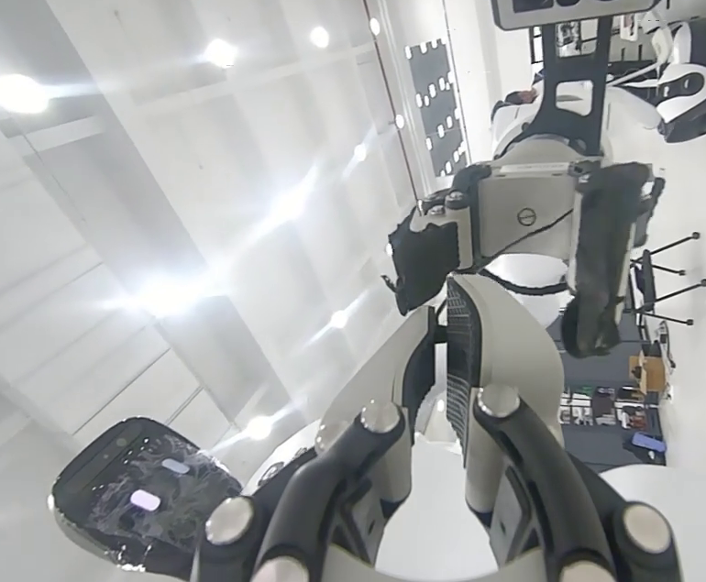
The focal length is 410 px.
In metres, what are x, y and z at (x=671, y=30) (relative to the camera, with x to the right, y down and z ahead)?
(2.034, -1.672, 2.295)

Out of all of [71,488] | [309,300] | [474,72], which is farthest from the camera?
[474,72]

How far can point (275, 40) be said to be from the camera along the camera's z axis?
495.0 centimetres

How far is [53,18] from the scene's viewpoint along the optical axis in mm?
3697

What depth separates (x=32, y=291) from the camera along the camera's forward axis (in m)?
3.608

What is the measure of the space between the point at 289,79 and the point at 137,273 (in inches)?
106.76

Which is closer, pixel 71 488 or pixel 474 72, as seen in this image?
pixel 71 488

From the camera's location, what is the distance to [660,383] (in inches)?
149.43

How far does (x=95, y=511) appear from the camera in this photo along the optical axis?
22.74 inches

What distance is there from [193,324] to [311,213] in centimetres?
181.4

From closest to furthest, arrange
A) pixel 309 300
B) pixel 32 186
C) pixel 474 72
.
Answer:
pixel 32 186
pixel 309 300
pixel 474 72

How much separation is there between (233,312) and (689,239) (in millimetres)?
4254

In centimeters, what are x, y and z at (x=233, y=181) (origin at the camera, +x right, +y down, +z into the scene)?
(-113.2, -109.5, 452.2)

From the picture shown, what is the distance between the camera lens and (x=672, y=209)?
3.208 metres

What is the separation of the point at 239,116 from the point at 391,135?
2.491m

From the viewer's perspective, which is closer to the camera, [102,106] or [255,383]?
[102,106]

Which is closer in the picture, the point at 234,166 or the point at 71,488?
the point at 71,488

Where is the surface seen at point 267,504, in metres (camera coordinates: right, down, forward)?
(-0.015, 0.041, 0.081)

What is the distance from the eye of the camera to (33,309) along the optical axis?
3603 millimetres

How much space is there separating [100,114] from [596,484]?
459.8 centimetres

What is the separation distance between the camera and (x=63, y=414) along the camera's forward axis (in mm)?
3722

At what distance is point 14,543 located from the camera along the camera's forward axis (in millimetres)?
3462

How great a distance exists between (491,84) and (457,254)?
21.681ft
